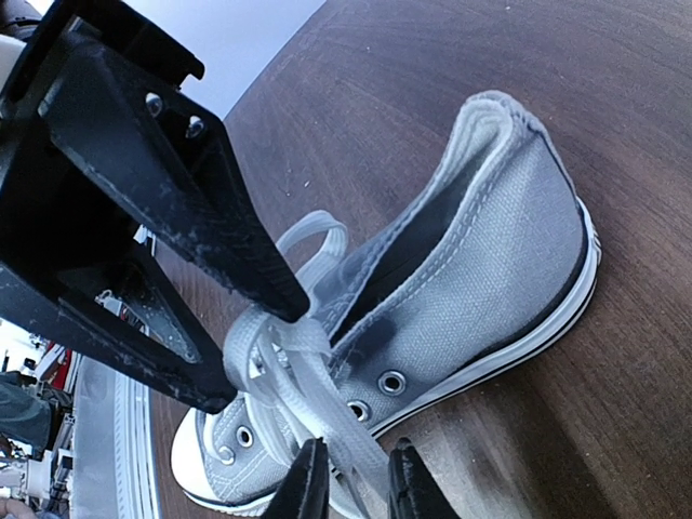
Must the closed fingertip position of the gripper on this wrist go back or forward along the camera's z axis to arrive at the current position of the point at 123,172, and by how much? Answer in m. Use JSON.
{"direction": "back", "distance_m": 0.025}

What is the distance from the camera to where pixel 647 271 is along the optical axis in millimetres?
100

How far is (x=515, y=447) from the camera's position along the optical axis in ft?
0.362

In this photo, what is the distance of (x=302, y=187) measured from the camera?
0.278m

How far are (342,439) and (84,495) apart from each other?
68.8 centimetres

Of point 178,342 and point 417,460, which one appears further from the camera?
point 178,342

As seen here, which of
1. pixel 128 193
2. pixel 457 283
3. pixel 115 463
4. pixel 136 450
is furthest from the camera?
pixel 115 463

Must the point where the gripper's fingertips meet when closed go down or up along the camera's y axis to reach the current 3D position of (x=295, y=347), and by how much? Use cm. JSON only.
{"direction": "up", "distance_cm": 3.1}

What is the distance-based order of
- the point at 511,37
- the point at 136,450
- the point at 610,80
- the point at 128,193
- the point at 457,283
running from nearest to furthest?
the point at 128,193 → the point at 457,283 → the point at 610,80 → the point at 511,37 → the point at 136,450

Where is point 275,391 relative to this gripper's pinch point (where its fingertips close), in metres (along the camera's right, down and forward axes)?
(-0.022, -0.018, 0.001)

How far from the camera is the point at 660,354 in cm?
8.8

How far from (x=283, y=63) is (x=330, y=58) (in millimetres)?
149

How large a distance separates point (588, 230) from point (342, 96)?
252 millimetres

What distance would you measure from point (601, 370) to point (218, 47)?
629 mm

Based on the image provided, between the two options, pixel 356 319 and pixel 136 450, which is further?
pixel 136 450

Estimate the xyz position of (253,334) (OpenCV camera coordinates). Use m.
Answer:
(-0.024, 0.019, 0.088)

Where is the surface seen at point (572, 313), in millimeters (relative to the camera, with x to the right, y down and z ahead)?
(72, 18, 103)

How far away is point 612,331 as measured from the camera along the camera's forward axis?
0.338 ft

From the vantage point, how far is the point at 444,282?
10.1cm

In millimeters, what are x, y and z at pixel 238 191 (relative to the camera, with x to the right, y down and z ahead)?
(-33, -19, 104)

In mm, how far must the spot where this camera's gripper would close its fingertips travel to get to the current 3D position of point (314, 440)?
14

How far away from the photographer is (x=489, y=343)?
0.331ft

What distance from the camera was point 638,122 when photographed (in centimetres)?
11.8

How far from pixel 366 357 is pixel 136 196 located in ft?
0.263

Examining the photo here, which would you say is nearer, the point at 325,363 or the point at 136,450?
the point at 325,363

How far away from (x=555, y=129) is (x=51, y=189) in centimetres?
19.8

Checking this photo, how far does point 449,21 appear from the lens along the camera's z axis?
239mm
